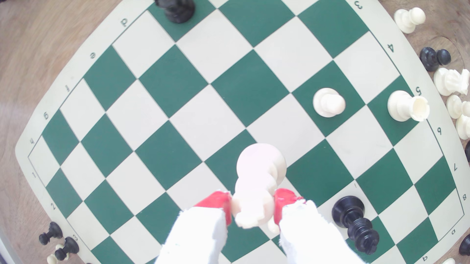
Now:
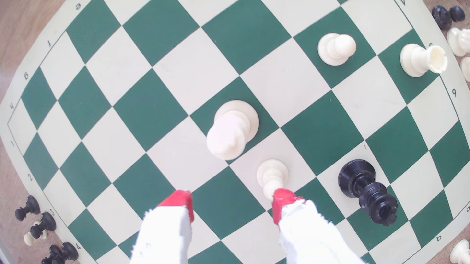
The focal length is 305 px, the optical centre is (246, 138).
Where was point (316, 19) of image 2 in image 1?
[312, 75]
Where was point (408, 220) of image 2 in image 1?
[395, 244]
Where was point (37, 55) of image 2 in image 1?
[55, 97]
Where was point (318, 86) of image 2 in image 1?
[313, 135]
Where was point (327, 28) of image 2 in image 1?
[321, 83]
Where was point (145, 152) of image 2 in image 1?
[165, 191]
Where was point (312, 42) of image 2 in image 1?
[308, 96]
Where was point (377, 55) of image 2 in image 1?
[366, 104]
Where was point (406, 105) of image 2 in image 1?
[392, 147]
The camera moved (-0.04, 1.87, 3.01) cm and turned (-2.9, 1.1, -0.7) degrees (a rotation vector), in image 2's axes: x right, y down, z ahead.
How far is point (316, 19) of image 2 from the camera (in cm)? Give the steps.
Same point in image 1: (312, 75)
Lens distortion: too large to triangulate
Depth: about 15.9 cm
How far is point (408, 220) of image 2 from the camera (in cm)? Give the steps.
Same point in image 1: (395, 244)
Lens distortion: too large to triangulate
Depth: about 18.2 cm
